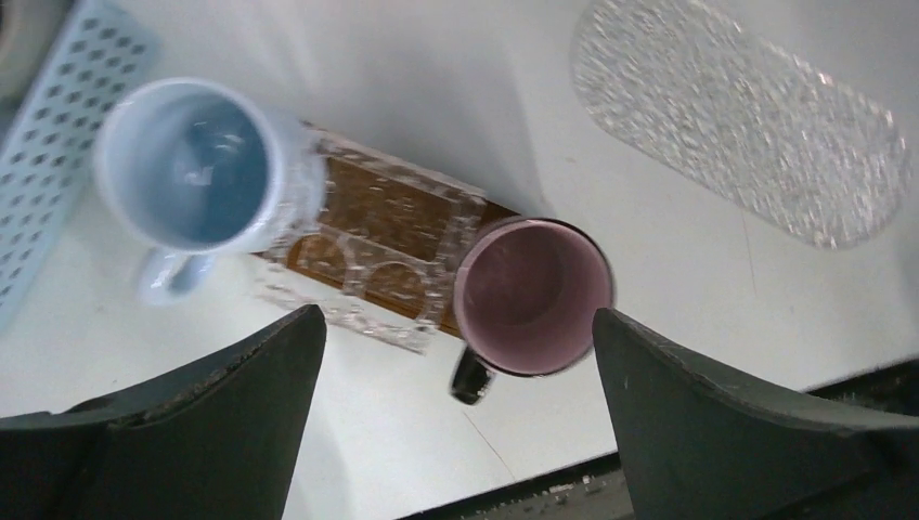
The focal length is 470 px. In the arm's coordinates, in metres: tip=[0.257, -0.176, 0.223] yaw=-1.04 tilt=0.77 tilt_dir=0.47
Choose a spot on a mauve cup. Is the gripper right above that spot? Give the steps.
Mauve cup: pixel (534, 275)
Where the gripper would land: (449, 274)
Offset right in the picture ~ 0.063 m
Offset up in the picture ~ -0.010 m
Picture right, in the arm's axes = (cos(yaw), sin(yaw)) = (cos(-1.04), sin(-1.04)) = (0.506, -0.862)
Picture up, in the arm's axes = (-sin(yaw), cos(yaw)) = (0.862, 0.506)
Move = offset right * picture right + offset up * picture up = 0.063 * (0.506, -0.862) + (-0.010) * (0.862, 0.506) = (0.023, -0.059) m
Target = tip + move = (0.257, -0.176) + (0.023, -0.059) = (0.280, -0.235) m
Distance to move = sqrt(0.023**2 + (-0.059)**2) = 0.063 m
Lined up (within 0.02 m)? 0.063 >= 0.02, so no
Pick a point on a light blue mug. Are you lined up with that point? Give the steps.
Light blue mug: pixel (208, 163)
Where the gripper would land: (449, 274)
Offset right in the picture ~ -0.161 m
Offset up in the picture ~ 0.070 m
Picture right, in the arm's axes = (cos(yaw), sin(yaw)) = (cos(-1.04), sin(-1.04)) = (0.506, -0.862)
Picture up, in the arm's axes = (-sin(yaw), cos(yaw)) = (0.862, 0.506)
Move = offset right * picture right + offset up * picture up = -0.161 * (0.506, -0.862) + 0.070 * (0.862, 0.506) = (-0.021, 0.174) m
Target = tip + move = (0.257, -0.176) + (-0.021, 0.174) = (0.236, -0.002) m
Distance to move = sqrt((-0.021)**2 + 0.174**2) = 0.175 m
Lined up (within 0.02 m)? 0.175 >= 0.02, so no
